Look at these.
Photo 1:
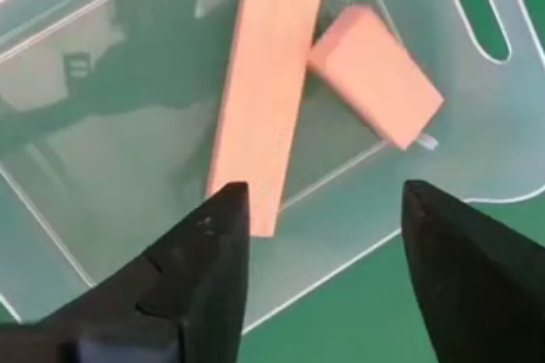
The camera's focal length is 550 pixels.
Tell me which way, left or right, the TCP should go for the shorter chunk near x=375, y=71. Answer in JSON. {"estimate": "right"}
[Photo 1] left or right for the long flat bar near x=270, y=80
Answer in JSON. {"estimate": "left"}
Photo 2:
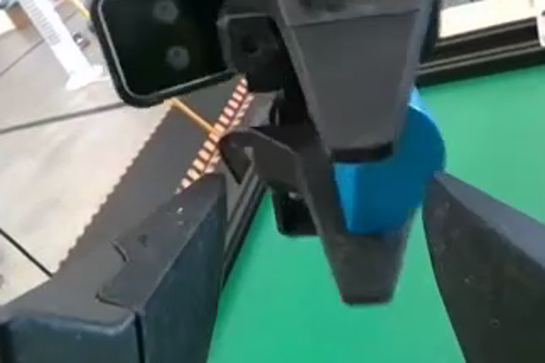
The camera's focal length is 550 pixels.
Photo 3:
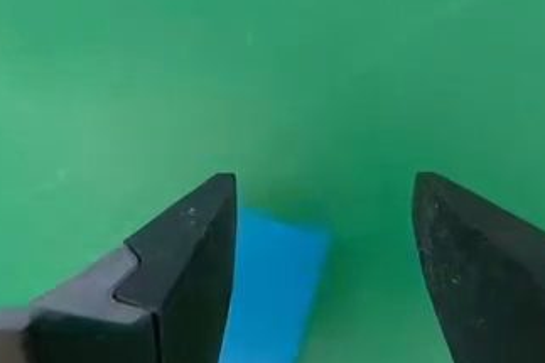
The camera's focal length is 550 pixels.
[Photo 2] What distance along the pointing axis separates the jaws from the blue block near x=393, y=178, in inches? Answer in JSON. {"estimate_in": 0.8}
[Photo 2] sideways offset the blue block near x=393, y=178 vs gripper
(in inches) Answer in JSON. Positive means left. {"left_in": -0.7}
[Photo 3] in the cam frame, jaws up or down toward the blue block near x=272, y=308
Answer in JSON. {"estimate": "down"}
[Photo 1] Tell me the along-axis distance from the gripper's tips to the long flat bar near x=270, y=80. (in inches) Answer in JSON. {"estimate_in": 4.3}
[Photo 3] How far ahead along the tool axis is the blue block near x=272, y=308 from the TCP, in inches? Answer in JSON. {"estimate_in": 0.7}
